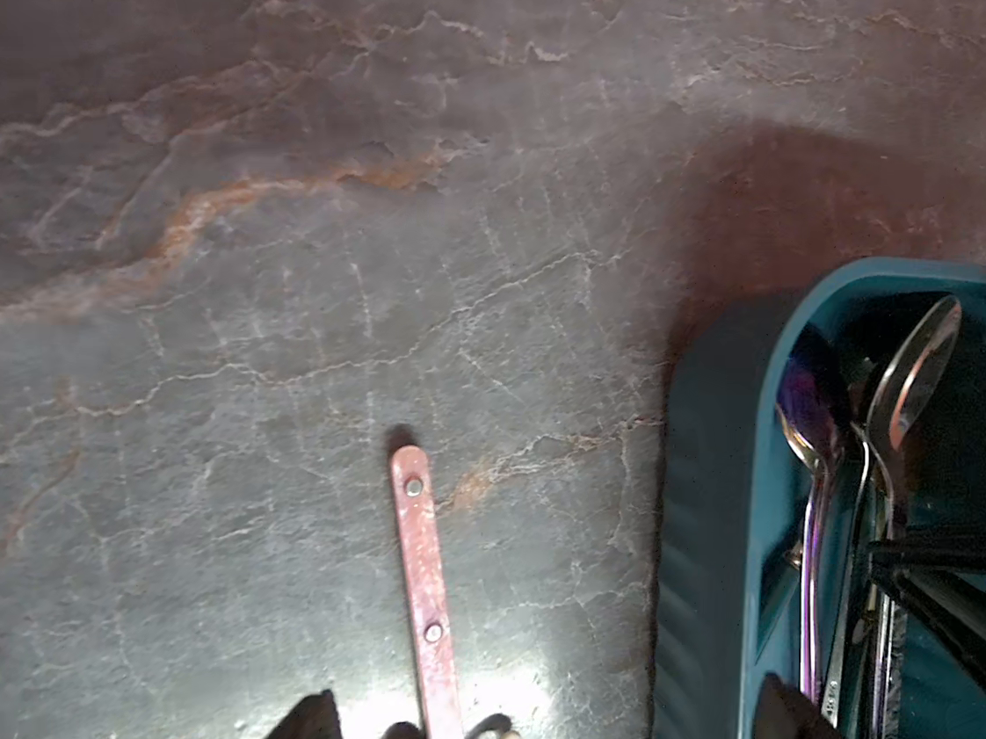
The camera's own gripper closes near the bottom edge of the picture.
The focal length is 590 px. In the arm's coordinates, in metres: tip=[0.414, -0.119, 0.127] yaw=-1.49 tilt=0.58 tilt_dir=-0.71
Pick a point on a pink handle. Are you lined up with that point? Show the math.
Pink handle: pixel (430, 590)
Where the gripper would land: (414, 531)
Error right in the picture ≈ 0.004 m
Error up in the picture ≈ -0.019 m
Picture right, in the arm's axes = (cos(yaw), sin(yaw)) = (cos(-1.49), sin(-1.49)) = (0.081, -0.997)
Picture up, in the arm's axes = (-sin(yaw), cos(yaw)) = (0.997, 0.081)
Move = error right * picture right + error up * picture up = 0.004 * (0.081, -0.997) + (-0.019) * (0.997, 0.081) = (-0.019, -0.006) m
Target = tip + move = (0.414, -0.119) + (-0.019, -0.006) = (0.395, -0.125) m
Length of the move = sqrt((-0.019)^2 + (-0.006)^2) = 0.01992 m
Lined up (within 0.02 m)? 0.01992 < 0.02, so yes
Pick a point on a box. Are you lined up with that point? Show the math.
Box: pixel (708, 547)
Where the gripper would land: (414, 531)
Error right in the picture ≈ 0.089 m
Error up in the picture ≈ -0.008 m
Picture right, in the arm's axes = (cos(yaw), sin(yaw)) = (cos(-1.49), sin(-1.49)) = (0.081, -0.997)
Picture up, in the arm's axes = (-sin(yaw), cos(yaw)) = (0.997, 0.081)
Move = error right * picture right + error up * picture up = 0.089 * (0.081, -0.997) + (-0.008) * (0.997, 0.081) = (-0.001, -0.089) m
Target = tip + move = (0.414, -0.119) + (-0.001, -0.089) = (0.413, -0.208) m
Length of the move = sqrt((-0.001)^2 + (-0.089)^2) = 0.089 m
Lined up (within 0.02 m)? 0.089 >= 0.02, so no
